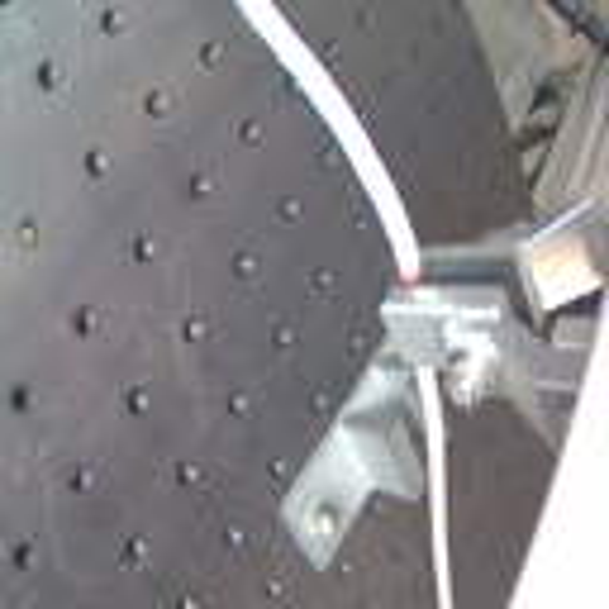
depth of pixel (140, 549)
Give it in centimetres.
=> Depth: 14.5 cm.
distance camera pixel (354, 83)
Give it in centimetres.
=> 19.6 cm or so.
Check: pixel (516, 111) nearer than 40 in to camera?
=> Yep.
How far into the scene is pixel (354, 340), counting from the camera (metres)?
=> Pixel (354, 340) sits about 0.200 m away.
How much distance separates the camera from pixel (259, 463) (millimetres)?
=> About 168 mm.
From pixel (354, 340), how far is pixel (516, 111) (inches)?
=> My estimate is 17.5 in.
